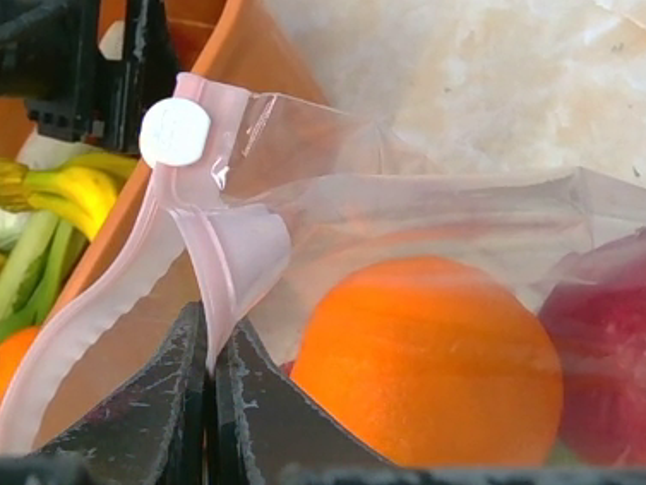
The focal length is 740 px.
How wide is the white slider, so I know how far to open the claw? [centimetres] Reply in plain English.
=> The width across the white slider works out to 1.5 cm.
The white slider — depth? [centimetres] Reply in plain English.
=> From the look of it, the white slider is 15.8 cm from the camera.
